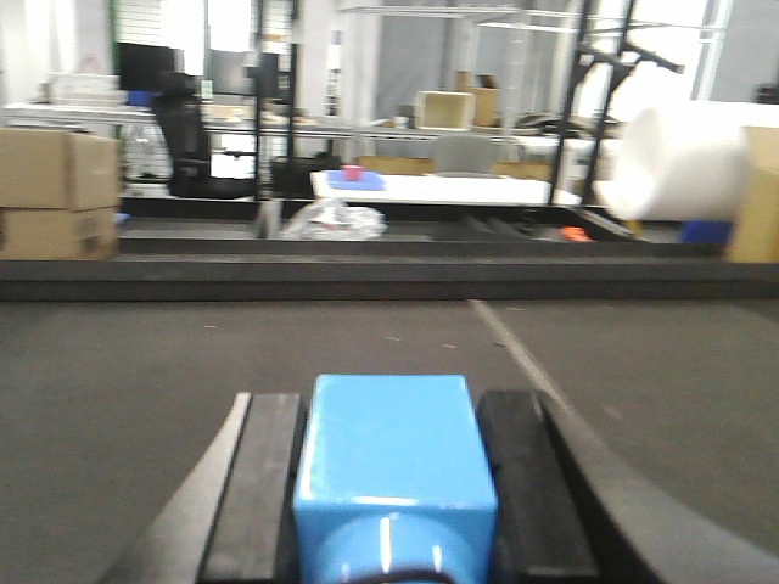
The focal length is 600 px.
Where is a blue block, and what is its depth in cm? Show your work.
Location: (396, 493)
Edges: (297, 479), (491, 479)
Span in the image = 491 − 297 = 194 px
Actual span ≈ 2.8 cm
Depth = focal length × actual span ÷ span in the image = 600 × 2.8 ÷ 194 = 8.7 cm
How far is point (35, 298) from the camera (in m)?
1.033
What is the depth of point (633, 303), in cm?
117.7
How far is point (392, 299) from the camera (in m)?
1.127
